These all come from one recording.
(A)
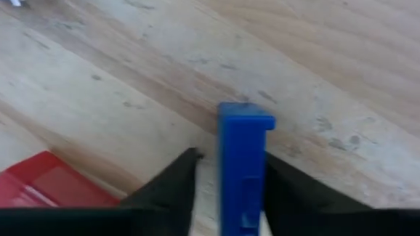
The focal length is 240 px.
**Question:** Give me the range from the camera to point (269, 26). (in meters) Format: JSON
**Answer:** {"result_m": 0.102}

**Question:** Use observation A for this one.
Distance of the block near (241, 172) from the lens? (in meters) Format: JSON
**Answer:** {"result_m": 0.083}

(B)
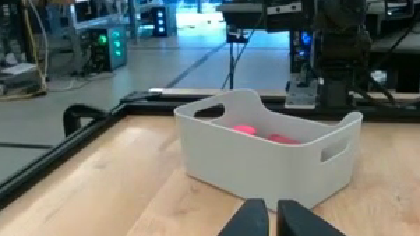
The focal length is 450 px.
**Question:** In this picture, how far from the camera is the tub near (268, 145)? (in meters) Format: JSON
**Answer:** {"result_m": 0.443}

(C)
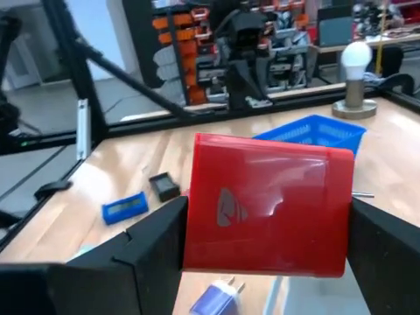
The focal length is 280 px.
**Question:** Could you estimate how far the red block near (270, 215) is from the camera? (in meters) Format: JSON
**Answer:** {"result_m": 0.086}

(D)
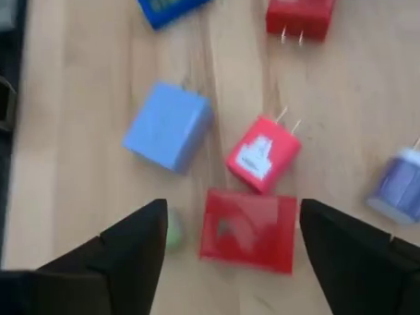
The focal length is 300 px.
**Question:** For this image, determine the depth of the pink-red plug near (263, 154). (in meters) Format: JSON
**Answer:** {"result_m": 0.175}

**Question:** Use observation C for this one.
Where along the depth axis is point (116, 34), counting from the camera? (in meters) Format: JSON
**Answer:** {"result_m": 4.291}

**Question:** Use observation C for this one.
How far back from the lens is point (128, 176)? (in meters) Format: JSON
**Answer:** {"result_m": 0.532}

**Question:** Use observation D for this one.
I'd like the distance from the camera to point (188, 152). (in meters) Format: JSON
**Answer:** {"result_m": 0.207}

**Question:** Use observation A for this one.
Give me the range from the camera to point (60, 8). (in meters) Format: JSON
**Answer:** {"result_m": 0.098}

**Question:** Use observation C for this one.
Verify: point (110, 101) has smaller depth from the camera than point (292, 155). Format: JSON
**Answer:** {"result": false}

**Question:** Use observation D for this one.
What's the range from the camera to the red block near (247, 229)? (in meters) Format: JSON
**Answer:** {"result_m": 0.170}

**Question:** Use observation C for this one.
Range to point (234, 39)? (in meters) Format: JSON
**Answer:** {"result_m": 0.476}

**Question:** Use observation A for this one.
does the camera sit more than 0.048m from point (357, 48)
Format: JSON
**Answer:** {"result": true}

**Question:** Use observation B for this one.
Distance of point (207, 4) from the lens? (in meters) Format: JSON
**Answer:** {"result_m": 5.033}

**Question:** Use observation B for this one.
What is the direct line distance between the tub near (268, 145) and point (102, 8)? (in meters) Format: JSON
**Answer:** {"result_m": 4.833}

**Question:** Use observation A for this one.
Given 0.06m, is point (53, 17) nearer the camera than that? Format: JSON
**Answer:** {"result": false}

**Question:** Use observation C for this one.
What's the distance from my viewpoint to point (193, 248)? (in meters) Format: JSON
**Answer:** {"result_m": 0.087}

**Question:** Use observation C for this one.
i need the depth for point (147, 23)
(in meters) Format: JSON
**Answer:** {"result_m": 3.680}

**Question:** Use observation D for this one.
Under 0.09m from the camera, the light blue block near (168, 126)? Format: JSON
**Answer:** {"result": false}

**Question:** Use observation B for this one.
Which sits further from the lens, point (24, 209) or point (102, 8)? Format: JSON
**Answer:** {"result": "point (102, 8)"}

